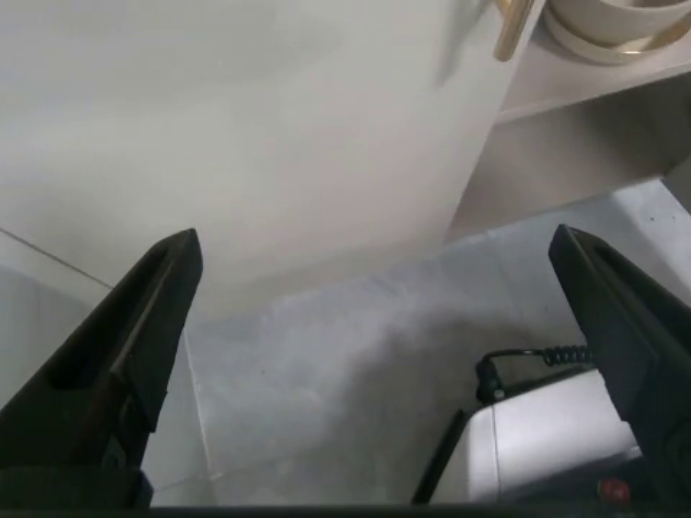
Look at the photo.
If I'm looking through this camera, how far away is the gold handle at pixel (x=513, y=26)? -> ~259 mm
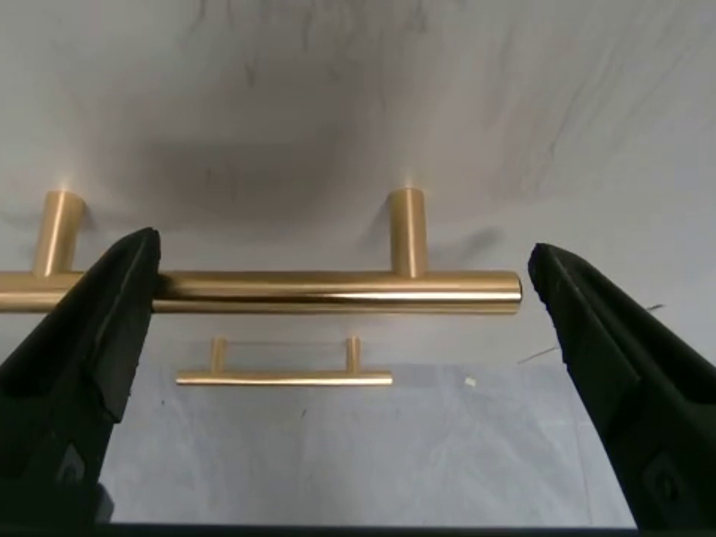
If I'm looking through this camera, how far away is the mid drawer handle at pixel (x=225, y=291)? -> ~121 mm
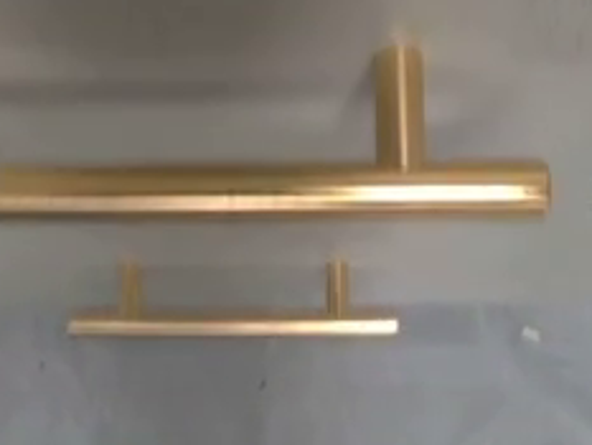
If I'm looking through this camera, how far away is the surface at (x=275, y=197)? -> ~163 mm
